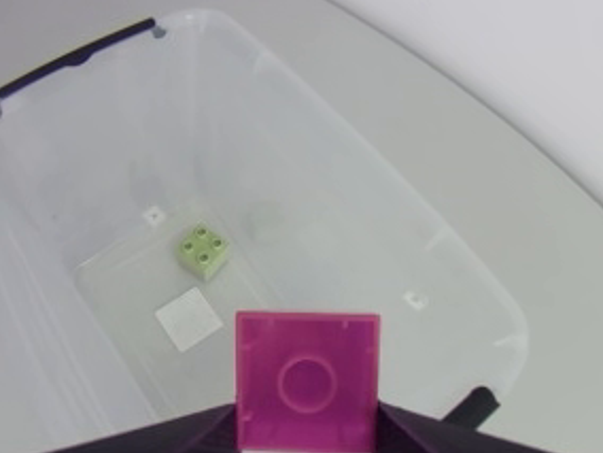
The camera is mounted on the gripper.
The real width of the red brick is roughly 3.0cm.
